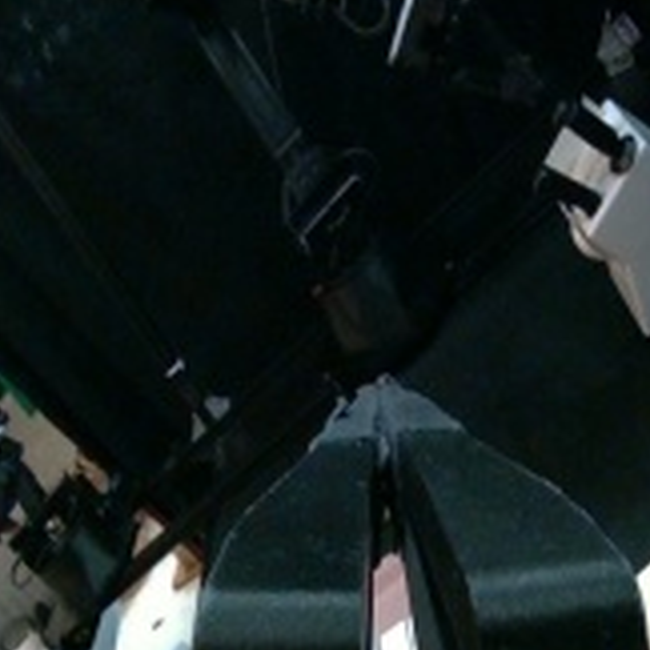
which one is more distant point (290, 555) or point (86, 22)
Comparing how far point (290, 555) and point (86, 22) are from the camera, the farther is point (86, 22).
Estimate, in the real 3D scene, the distance from point (106, 359) to point (158, 154).
Point (106, 359) and point (158, 154) are 258 mm apart.
Let me check the distance from point (182, 126) to point (447, 146).
The actual distance between point (182, 126) and point (447, 146) is close to 370 mm.
I want to know how far point (447, 146) is from the camera.
The depth of point (447, 146) is 903 mm.
Give me the range from the camera to point (158, 154).
Point (158, 154) has a depth from the camera of 867 mm.
What's the distance from my viewpoint to point (182, 126)?
Point (182, 126) sits 859 mm from the camera.
I want to know how far point (106, 359) is from the camera.
The photo places point (106, 359) at a depth of 970 mm.
what's the real distance point (290, 555) to point (86, 22)
As the crow flies, point (290, 555) to point (86, 22) is 842 mm.
